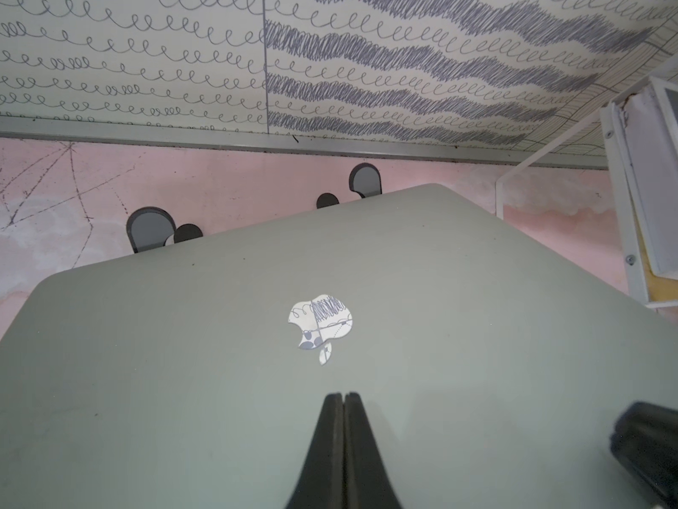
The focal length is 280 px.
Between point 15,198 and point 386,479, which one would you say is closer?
point 386,479

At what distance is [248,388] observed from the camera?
0.128 meters

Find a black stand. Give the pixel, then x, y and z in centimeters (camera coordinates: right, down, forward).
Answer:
[148,227], at (-13.5, -1.9, 20.5)

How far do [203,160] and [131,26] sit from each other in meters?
0.132

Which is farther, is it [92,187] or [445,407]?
[92,187]

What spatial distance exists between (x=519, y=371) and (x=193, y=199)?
0.351 metres

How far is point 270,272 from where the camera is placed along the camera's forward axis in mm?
180

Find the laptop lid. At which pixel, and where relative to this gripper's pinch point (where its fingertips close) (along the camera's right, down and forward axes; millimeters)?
[425,352], offset (39, -6, 37)

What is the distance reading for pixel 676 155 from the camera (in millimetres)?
235

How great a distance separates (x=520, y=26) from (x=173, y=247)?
1.244 ft

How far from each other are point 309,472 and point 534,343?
119mm

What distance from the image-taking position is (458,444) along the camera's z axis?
0.105m

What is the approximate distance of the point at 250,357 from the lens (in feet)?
0.457

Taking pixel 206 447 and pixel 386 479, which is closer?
pixel 386 479

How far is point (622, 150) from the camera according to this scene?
27.5 cm

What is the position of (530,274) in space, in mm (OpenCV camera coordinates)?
(113, 11, 167)

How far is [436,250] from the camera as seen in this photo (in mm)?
190

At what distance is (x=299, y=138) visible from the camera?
0.413 metres

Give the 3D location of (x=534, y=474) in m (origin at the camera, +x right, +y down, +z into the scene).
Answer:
(0.066, 0.069, 0.097)
